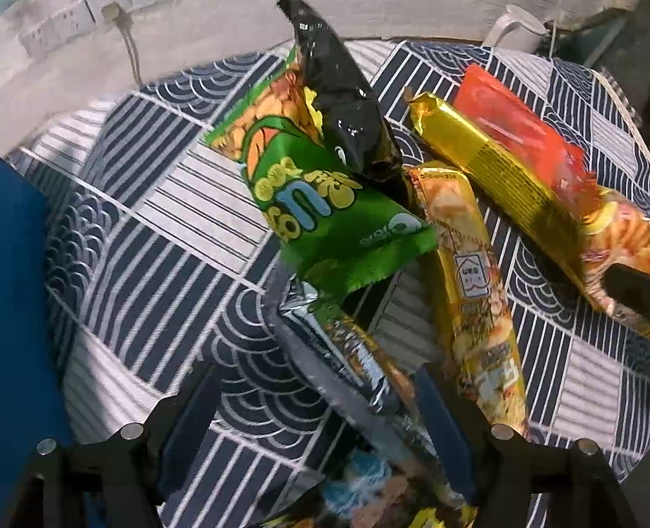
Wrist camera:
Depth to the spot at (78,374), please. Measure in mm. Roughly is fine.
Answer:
about 142 millimeters
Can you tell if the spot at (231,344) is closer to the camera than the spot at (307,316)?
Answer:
no
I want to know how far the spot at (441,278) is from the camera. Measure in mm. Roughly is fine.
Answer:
about 158 millimeters
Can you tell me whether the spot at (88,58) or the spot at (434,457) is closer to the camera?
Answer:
the spot at (434,457)
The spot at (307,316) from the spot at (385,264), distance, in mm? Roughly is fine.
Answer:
about 41 millimeters
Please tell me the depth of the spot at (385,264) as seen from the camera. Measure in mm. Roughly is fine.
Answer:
about 139 millimeters
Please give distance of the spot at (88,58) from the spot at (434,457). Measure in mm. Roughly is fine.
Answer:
about 862 millimeters
